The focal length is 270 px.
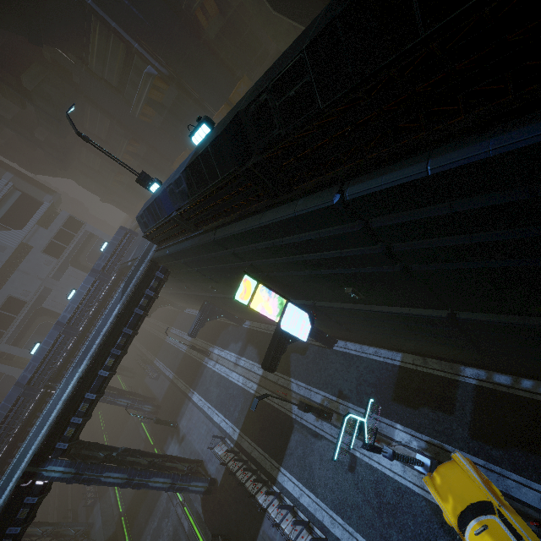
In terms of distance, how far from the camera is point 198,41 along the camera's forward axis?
21656mm

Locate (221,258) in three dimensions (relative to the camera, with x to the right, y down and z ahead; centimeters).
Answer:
(-214, -54, 1189)

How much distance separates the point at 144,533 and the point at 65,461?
54.5 ft

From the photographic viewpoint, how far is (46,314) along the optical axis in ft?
150

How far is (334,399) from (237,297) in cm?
1002

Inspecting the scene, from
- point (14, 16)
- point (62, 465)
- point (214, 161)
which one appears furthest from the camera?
point (14, 16)

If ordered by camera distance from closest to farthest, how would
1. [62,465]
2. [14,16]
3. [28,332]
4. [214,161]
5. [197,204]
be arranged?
1. [214,161]
2. [197,204]
3. [62,465]
4. [14,16]
5. [28,332]

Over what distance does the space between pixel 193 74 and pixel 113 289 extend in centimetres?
2278

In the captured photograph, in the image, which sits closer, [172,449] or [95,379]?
[95,379]

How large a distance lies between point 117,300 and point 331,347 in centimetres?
1496

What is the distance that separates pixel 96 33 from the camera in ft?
70.5

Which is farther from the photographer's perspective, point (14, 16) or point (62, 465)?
point (14, 16)

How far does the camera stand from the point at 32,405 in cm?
2764

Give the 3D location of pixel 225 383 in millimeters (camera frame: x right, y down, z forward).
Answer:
(-4248, 10599, 25406)

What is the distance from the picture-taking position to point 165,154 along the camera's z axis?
3384 cm

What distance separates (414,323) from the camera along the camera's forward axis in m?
10.2

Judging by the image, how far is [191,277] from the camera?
18.9 meters

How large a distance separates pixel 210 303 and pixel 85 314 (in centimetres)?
1333

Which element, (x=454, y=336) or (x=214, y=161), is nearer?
(x=214, y=161)

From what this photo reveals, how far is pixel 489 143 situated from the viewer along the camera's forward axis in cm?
350

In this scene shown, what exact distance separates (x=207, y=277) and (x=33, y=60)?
102 ft

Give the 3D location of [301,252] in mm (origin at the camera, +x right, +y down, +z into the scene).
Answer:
(940, -554, 8242)

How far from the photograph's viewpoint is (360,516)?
1259cm
